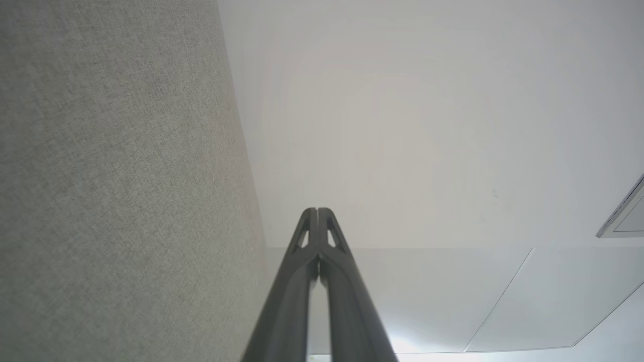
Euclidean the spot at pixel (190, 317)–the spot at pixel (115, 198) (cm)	13.5
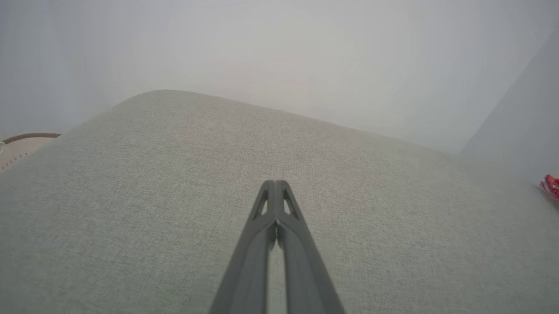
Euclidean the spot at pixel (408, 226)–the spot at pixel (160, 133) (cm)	34.8
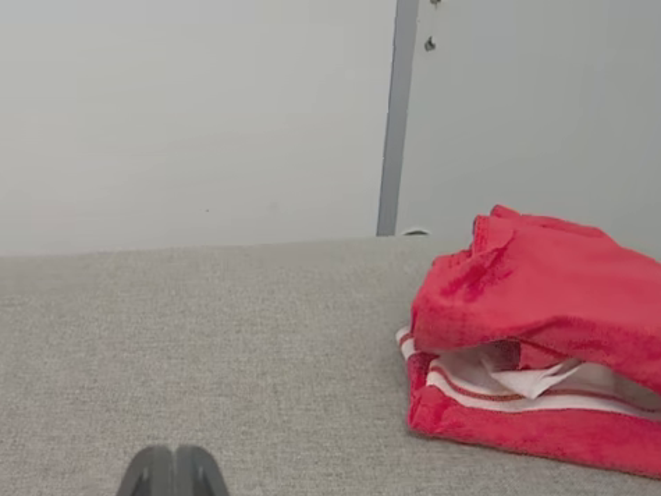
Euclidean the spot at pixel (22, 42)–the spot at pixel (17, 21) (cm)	1.7
